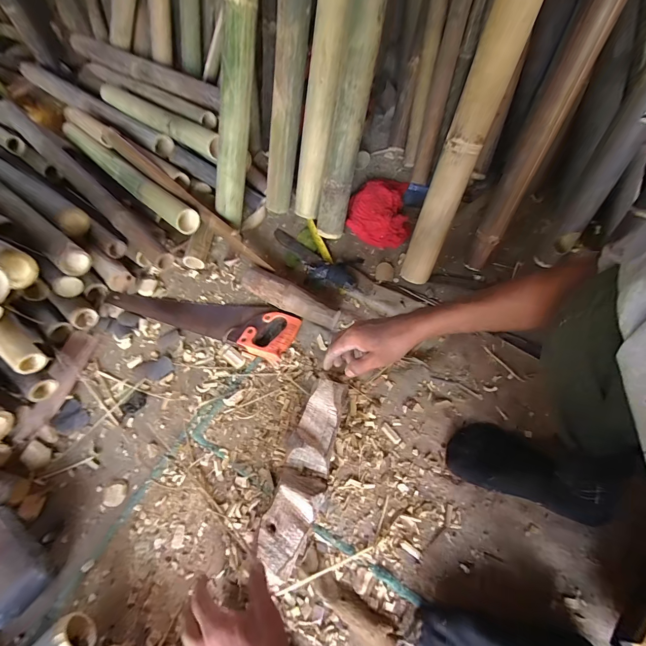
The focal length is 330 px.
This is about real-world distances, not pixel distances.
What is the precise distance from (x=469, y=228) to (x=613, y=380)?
67.0cm

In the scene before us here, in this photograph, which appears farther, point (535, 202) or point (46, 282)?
point (535, 202)

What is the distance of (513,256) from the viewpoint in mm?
854

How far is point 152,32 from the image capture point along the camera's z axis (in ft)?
3.95

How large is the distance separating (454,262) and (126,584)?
926mm

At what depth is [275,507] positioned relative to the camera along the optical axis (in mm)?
540

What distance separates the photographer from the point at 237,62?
68.4 cm

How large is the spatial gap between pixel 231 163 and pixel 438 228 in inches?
20.28

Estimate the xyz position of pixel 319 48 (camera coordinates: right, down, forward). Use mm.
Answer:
(-8, -587, 701)

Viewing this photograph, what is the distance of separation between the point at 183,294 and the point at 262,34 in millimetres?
717

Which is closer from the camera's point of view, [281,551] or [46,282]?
[281,551]

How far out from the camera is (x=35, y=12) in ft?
4.09

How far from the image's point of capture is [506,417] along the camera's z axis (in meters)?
0.64

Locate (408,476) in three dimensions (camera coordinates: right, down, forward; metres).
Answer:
(0.156, 0.279, 0.595)

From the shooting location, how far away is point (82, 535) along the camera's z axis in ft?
1.91

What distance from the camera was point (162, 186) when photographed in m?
0.87

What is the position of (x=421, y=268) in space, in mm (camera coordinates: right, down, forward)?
(234, -129, 780)

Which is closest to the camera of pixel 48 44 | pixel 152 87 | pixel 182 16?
pixel 152 87

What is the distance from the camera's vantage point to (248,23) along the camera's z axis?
0.66 m

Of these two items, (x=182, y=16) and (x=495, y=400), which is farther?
(x=182, y=16)

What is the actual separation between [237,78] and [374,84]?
1.608ft

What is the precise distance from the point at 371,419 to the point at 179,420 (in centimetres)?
39.3

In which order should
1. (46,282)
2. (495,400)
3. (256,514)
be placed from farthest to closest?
(46,282) > (495,400) > (256,514)
